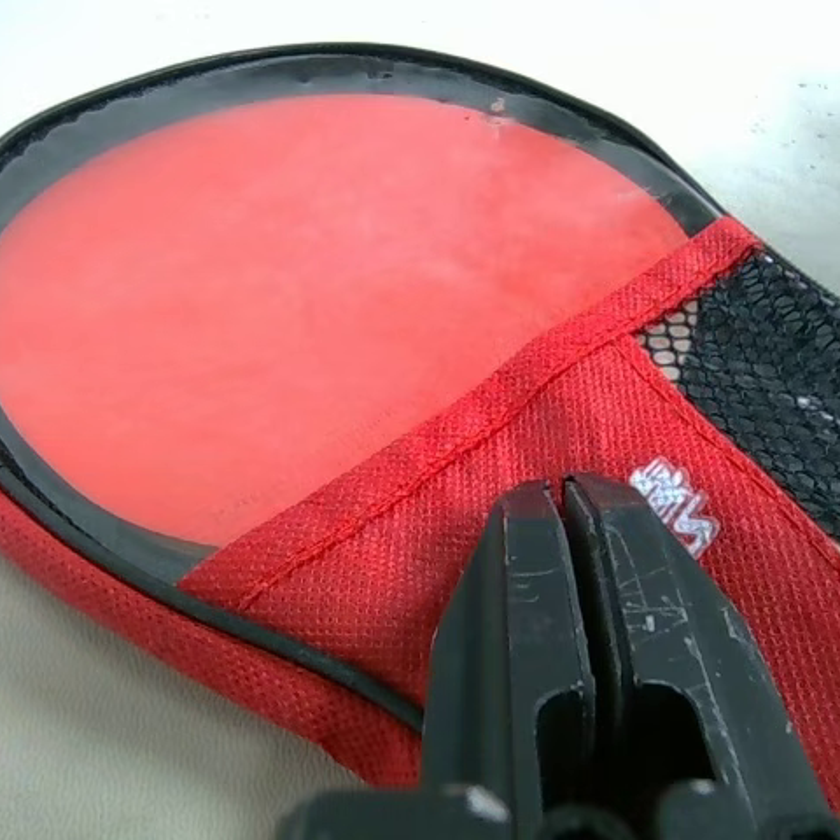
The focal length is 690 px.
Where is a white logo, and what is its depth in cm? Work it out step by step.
Pixel: (664, 485)
Opposite edges: (647, 466), (712, 540)
Apparent size = sqrt((712 - 647)^2 + (540 - 466)^2) = 98 px
Physical size ≈ 1.5 cm
Distance from the camera = focal length * physical size / apparent size = 690 * 1.5 / 98 = 10.6 cm
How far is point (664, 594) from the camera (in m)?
0.068
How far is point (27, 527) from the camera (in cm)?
9.6
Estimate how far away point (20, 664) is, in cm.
10.3
